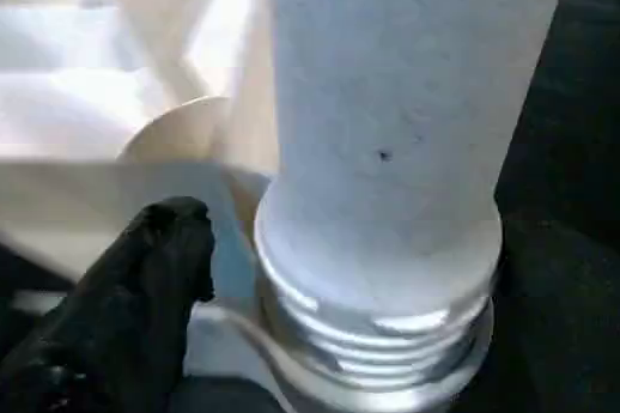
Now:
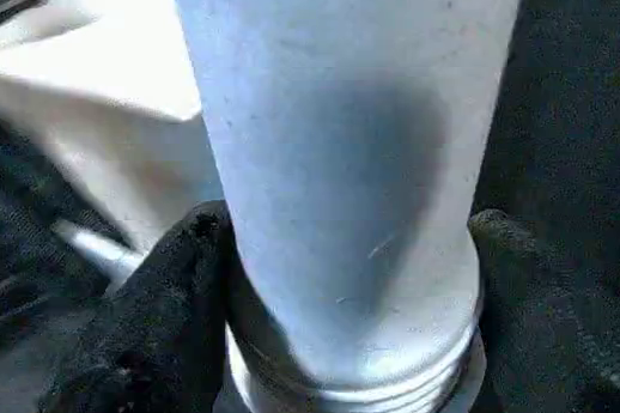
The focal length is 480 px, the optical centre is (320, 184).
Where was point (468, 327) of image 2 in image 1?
on the gripper
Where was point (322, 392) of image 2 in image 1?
moved
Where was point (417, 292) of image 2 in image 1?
moved
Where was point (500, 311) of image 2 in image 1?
on the gripper
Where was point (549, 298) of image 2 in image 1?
on the gripper
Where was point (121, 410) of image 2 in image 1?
on the gripper
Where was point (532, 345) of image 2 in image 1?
on the gripper
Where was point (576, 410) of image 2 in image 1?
on the gripper
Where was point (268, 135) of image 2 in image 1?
moved
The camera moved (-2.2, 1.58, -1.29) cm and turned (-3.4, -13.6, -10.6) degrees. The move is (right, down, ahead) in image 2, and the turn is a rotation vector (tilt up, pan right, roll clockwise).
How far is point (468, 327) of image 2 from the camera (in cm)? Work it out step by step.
Same point in image 1: it moves with the camera, so can't triangulate
Depth: about 8.2 cm
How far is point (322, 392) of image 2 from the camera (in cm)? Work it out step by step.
Same point in image 1: it moved, so can't triangulate
Depth: about 8.2 cm
